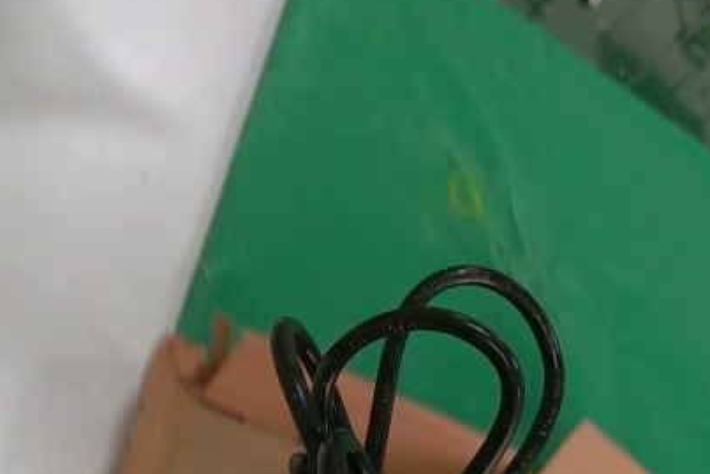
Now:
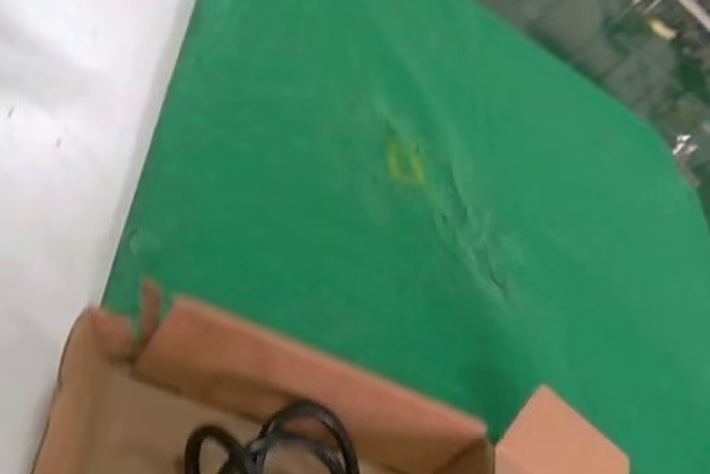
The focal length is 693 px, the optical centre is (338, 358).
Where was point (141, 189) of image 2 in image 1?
[216, 219]
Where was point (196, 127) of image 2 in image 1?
[268, 160]
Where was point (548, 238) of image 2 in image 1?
[603, 270]
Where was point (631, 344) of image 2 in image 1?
[681, 378]
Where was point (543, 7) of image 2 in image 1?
[616, 19]
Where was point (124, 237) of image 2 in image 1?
[198, 264]
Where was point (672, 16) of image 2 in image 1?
out of view
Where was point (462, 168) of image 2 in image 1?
[520, 199]
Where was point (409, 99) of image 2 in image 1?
[472, 131]
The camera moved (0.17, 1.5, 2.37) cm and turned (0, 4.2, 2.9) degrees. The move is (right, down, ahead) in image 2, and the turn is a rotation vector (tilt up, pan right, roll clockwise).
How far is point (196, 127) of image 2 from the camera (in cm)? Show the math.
Same point in image 1: (268, 160)
Lens distortion: small
Corrected for the turn = (268, 160) rotated by (0, -4.2, -2.9) degrees = (206, 163)
Parallax in y = 163 - 127 = 36 px
Pixels from centre = 163 - 358 = -195 px
Depth = (focal length · move down - pixels from centre · move ahead) / parallax = (693 · 1.5 - (-195) · 2.37) / 36 = (1039.5 - (-462.15)) / 36 = 1501.65 / 36 = 41.7 cm
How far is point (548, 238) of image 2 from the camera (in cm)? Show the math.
Same point in image 1: (603, 270)
Lens distortion: small
Corrected for the turn = (603, 270) rotated by (0, -4.2, -2.9) degrees = (542, 260)
Parallax in y = 260 - 238 = 22 px
Pixels from centre = 260 - 358 = -98 px
Depth = (focal length · move down - pixels from centre · move ahead) / parallax = (693 · 1.5 - (-98) · 2.37) / 22 = (1039.5 - (-232.26)) / 22 = 1271.76 / 22 = 57.8 cm
